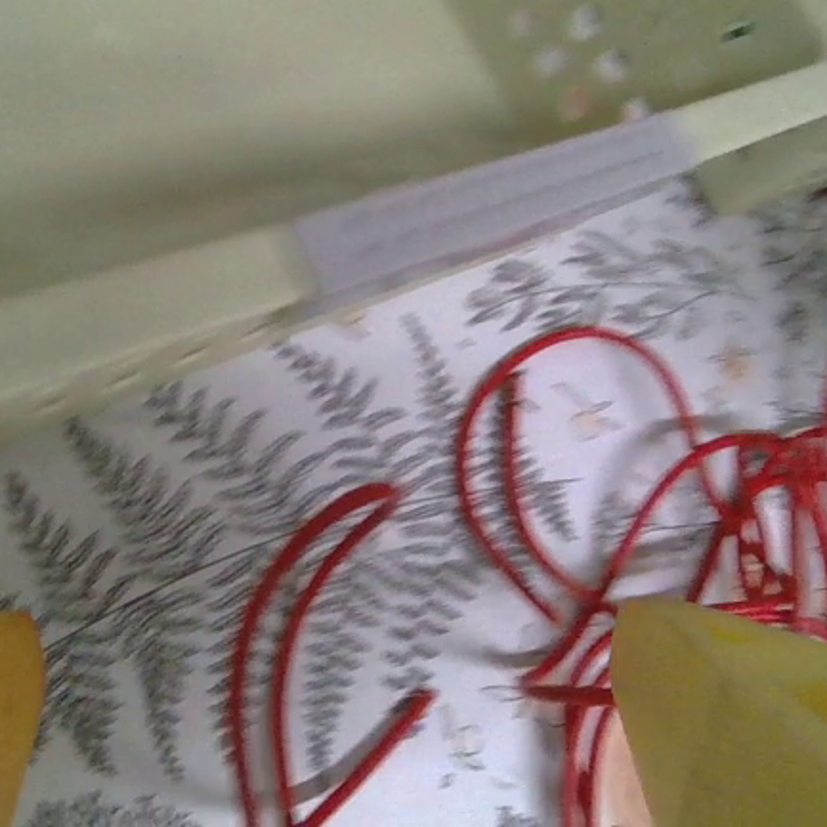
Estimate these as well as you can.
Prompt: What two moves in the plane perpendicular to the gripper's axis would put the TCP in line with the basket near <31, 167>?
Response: Left by 6.7 centimeters and up by 3.9 centimeters

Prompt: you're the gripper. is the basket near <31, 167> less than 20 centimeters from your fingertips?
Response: Yes

